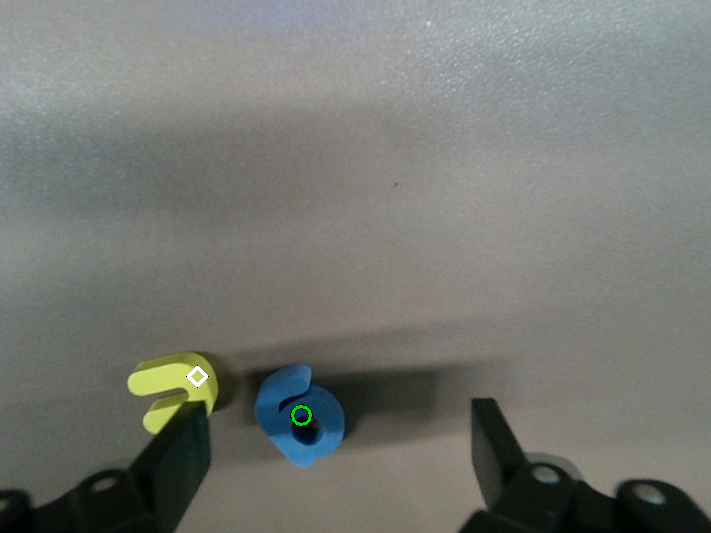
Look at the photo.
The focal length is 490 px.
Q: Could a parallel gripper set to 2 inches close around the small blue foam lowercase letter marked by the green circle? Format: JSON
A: {"answer": true}
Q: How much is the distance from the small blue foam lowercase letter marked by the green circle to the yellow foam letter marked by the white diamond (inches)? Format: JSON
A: {"answer_in": 1.4}
